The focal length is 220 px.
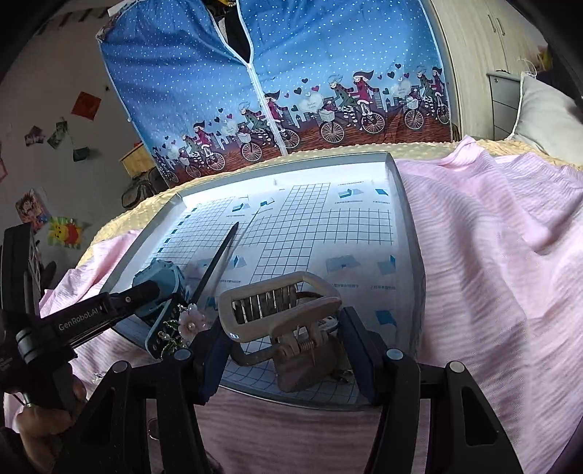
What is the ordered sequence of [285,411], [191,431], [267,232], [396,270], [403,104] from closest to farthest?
1. [191,431]
2. [285,411]
3. [396,270]
4. [267,232]
5. [403,104]

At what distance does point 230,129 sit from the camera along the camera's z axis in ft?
2.787

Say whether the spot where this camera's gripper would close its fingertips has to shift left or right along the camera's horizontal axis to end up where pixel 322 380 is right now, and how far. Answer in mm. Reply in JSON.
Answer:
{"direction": "right", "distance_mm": 19}

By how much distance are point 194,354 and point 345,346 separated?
65 millimetres

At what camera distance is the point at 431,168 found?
0.194 metres

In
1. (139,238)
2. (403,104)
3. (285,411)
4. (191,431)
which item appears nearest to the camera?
(191,431)

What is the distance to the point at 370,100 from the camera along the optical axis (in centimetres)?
65.7

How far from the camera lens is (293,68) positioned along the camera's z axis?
0.623 metres

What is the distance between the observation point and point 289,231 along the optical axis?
0.729 ft

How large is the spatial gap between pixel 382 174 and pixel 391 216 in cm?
6.9

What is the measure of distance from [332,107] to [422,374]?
0.893m

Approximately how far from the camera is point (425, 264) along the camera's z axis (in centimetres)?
14.6

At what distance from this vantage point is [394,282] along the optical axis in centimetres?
14.7

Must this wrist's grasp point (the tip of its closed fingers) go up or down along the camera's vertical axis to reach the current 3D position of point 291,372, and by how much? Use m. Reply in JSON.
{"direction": "down", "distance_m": 0.022}

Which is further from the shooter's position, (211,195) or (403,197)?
(211,195)

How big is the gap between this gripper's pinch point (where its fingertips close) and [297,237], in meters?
0.098

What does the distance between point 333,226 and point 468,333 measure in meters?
0.149

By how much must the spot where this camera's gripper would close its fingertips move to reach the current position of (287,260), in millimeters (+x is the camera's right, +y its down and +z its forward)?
(-2, -31, 67)

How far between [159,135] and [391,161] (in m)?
1.177

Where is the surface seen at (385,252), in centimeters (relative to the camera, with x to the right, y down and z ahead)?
(7.8, -0.1, 16.7)

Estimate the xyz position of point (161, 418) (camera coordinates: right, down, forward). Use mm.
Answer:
(-35, 45, 42)

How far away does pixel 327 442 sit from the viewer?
3.40 inches

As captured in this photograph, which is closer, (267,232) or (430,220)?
(430,220)

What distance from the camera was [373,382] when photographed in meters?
0.064

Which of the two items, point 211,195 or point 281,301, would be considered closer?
point 281,301

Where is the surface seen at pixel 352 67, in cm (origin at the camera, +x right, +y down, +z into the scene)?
(23.2, -67.5, 57.6)

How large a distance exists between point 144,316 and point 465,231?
10.44 inches
